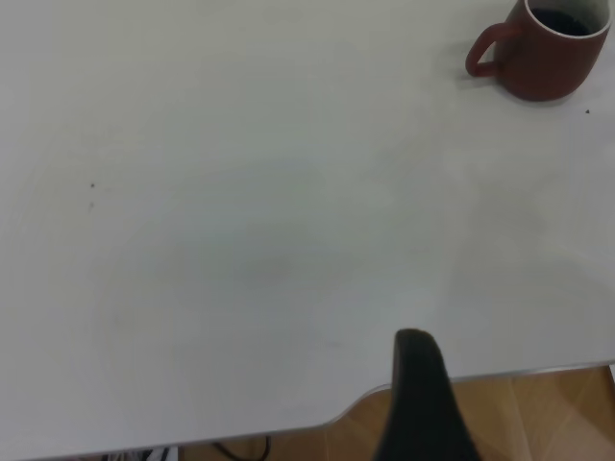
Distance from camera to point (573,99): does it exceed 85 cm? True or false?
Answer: False.
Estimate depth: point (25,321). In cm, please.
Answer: Around 49.3 cm.
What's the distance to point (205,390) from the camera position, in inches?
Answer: Around 18.4 in.
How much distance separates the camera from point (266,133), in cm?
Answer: Around 57.4 cm.
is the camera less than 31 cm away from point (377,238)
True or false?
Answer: False.
